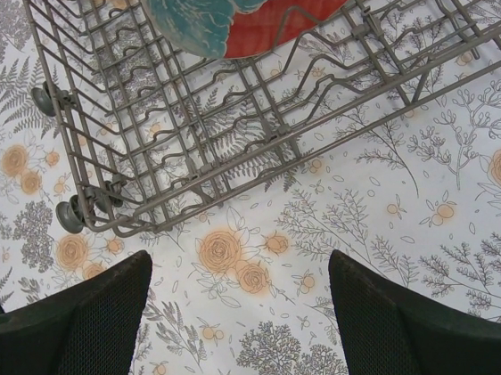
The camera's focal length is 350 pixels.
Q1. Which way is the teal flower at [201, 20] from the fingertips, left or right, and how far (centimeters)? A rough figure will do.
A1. About 3 centimeters to the left.

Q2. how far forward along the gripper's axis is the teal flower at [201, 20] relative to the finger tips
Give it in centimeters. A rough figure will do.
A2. 23 centimeters or so.

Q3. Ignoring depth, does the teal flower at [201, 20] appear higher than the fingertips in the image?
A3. Yes.

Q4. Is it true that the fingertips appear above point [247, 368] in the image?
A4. Yes.

